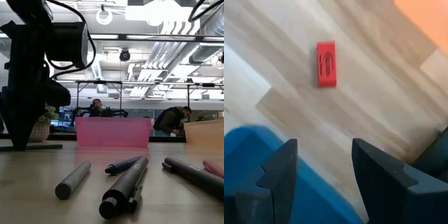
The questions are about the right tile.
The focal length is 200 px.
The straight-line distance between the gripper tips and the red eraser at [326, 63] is 13.8 centimeters.
